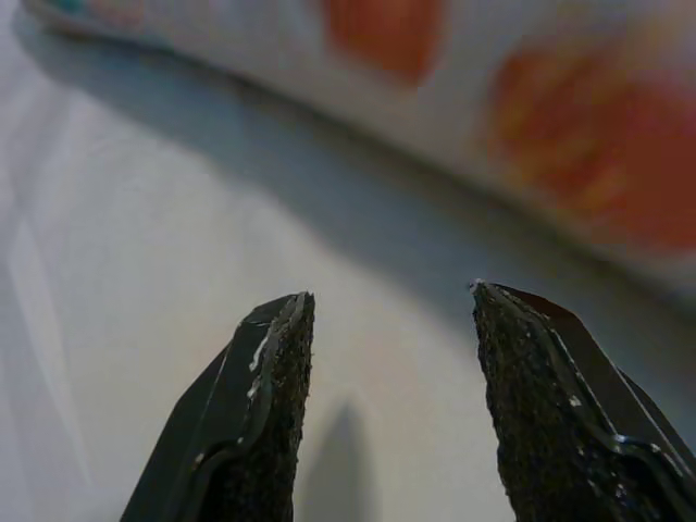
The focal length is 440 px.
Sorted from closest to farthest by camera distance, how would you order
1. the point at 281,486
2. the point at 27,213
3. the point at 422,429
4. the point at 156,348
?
the point at 281,486, the point at 422,429, the point at 156,348, the point at 27,213

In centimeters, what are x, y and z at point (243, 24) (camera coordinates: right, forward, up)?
(-5.4, 22.4, 12.0)

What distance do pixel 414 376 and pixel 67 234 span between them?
0.191 metres

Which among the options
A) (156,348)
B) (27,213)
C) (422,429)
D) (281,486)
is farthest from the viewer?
(27,213)

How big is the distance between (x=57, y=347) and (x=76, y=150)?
13.5cm

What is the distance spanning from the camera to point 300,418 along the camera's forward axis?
0.296ft

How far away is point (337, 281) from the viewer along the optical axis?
0.187m

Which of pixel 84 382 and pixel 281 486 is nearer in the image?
pixel 281 486

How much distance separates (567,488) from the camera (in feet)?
0.208

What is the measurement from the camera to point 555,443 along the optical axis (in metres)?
0.066

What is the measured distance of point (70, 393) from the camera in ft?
0.579

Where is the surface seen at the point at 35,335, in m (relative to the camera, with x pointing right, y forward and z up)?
(-0.139, 0.195, -0.033)

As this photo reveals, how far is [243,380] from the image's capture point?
0.229 ft

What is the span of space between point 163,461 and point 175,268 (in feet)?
0.513

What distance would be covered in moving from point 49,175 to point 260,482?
26.5 centimetres

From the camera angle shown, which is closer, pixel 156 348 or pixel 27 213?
pixel 156 348

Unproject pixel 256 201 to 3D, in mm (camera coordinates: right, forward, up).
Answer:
(-47, 219, 29)

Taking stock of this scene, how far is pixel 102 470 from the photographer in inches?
6.20

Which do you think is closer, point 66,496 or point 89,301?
point 66,496

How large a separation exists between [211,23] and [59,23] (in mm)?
185

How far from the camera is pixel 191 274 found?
200 millimetres

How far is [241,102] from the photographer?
0.857ft
